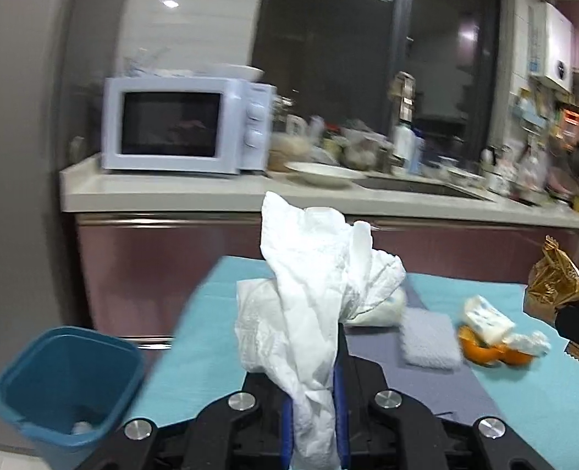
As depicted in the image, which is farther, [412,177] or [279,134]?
[412,177]

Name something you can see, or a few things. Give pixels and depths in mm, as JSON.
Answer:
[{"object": "crumpled white tissue", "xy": [308, 318], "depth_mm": 103}, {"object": "teal-covered counter", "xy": [556, 389], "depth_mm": 312}, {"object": "blue bin", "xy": [66, 389], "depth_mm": 425}]

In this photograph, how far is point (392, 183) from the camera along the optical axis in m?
1.268

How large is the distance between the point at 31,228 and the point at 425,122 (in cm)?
179.9

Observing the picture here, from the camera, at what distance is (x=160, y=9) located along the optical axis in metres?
0.982

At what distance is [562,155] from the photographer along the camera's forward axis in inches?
70.29

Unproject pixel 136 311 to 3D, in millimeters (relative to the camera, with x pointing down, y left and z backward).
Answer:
(180, 374, -749)

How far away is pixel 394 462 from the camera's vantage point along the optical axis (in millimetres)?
60

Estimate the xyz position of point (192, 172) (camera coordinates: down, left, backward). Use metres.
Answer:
(-0.168, 0.261, -0.874)

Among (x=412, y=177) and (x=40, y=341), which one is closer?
(x=40, y=341)

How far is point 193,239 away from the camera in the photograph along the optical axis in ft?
2.395

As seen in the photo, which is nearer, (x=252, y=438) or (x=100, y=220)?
(x=252, y=438)

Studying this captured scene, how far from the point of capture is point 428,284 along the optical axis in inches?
22.93

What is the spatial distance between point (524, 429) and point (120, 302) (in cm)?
81.5

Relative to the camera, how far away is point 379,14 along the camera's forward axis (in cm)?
134.6

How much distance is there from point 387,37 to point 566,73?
1.354 meters

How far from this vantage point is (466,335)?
1.285 ft

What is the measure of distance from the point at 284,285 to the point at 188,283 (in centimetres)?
70.0
